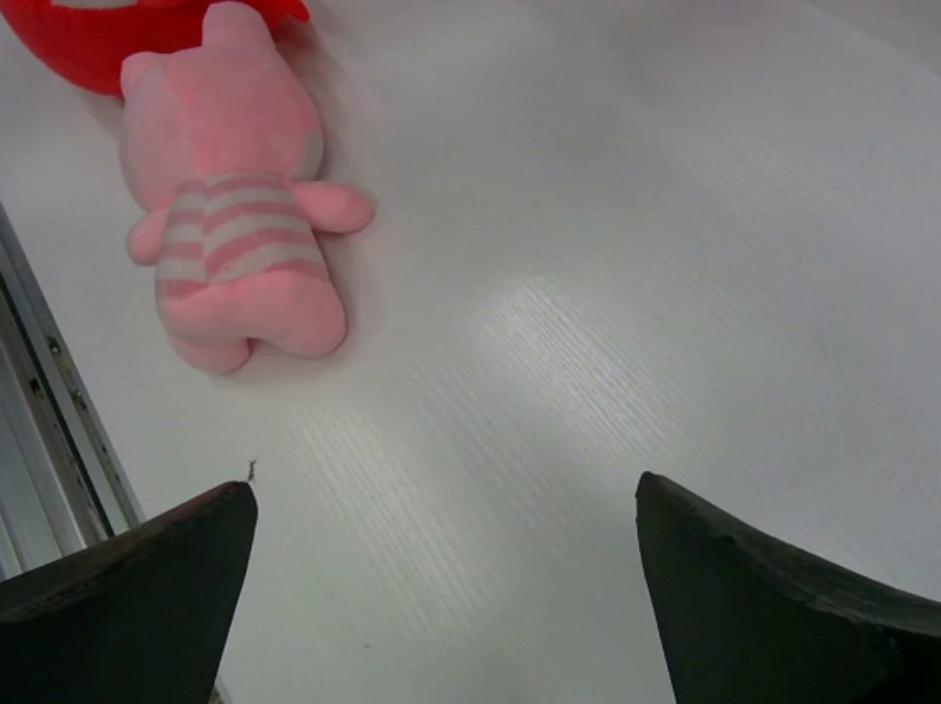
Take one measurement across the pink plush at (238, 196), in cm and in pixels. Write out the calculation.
Physical span ≈ 11.9 cm
Edges: (133, 257), (321, 150)
Apparent span = √((321 - 133)² + (257 - 150)²) = 216 px
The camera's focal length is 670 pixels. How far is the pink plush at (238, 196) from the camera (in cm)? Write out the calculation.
Depth = focal length · physical span / apparent span = 670 · 11.9 / 216 = 36.9 cm
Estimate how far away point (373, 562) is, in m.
0.326
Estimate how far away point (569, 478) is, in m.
0.305
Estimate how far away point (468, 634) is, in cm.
30.3
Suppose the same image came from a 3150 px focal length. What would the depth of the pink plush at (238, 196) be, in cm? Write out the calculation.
Depth = focal length · physical span / apparent span = 3150 · 11.9 / 216 = 173.5 cm
